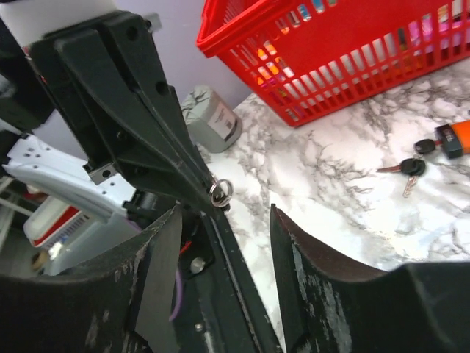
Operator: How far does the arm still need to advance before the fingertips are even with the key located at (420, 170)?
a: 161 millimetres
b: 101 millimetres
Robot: a: 161 millimetres
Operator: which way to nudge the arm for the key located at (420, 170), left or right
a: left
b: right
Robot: b: right
